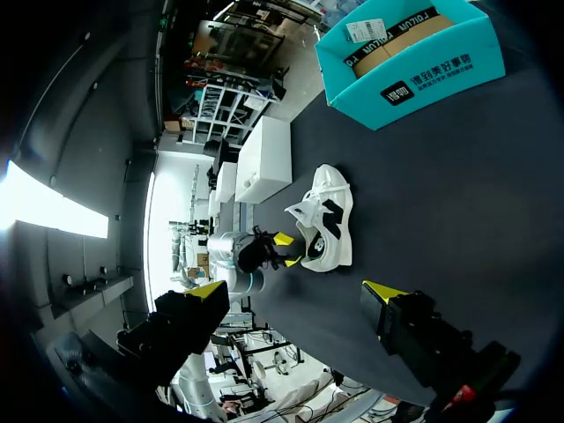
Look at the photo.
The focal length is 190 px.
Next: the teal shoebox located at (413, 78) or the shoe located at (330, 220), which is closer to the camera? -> teal shoebox
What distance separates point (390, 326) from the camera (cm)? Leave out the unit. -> 6.4
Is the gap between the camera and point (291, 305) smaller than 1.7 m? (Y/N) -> Y
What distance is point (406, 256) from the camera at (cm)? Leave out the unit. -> 32.0
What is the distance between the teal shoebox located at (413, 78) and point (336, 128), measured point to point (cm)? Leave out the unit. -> 32.9
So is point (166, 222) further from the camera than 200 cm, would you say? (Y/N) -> Y
